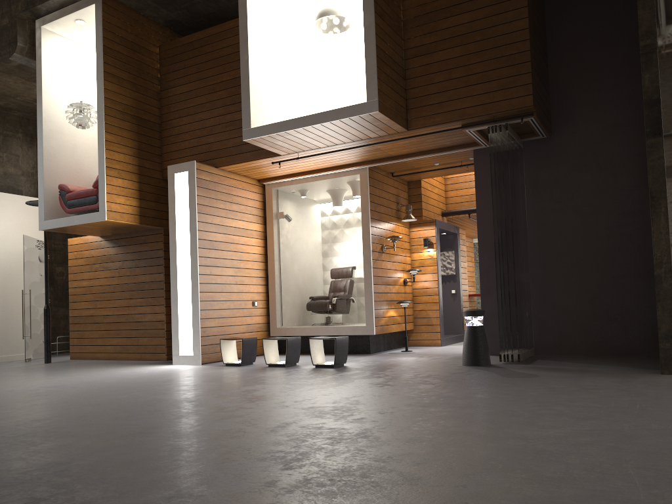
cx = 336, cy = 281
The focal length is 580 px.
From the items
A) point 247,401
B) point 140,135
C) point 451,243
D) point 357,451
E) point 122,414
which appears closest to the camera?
point 357,451

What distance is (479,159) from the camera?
28.2 feet

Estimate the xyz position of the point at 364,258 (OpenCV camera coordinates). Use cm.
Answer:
(46, -36, 933)

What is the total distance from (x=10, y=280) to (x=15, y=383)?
4738 mm

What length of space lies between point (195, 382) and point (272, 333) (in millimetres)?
3671

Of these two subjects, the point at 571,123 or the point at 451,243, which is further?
the point at 451,243

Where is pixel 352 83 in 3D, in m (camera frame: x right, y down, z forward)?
(0.25, -3.04, 8.96)

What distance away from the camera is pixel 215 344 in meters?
9.00

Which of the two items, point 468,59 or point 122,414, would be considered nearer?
point 122,414

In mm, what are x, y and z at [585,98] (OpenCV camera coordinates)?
(3394, -2484, 7922)

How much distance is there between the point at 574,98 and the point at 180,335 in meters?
6.62

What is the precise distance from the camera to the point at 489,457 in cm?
289

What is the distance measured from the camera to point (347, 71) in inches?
355

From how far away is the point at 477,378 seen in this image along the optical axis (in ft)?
19.3

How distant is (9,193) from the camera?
11946 mm

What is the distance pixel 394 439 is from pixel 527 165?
19.8 feet

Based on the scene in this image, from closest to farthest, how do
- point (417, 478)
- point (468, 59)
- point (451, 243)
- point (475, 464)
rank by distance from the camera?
point (417, 478)
point (475, 464)
point (468, 59)
point (451, 243)

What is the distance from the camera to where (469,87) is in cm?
726

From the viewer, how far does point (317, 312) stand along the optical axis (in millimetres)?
10713

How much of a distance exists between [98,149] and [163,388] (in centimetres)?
452

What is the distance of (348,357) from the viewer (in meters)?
8.90

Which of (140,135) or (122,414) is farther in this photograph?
(140,135)

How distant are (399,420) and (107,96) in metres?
7.37
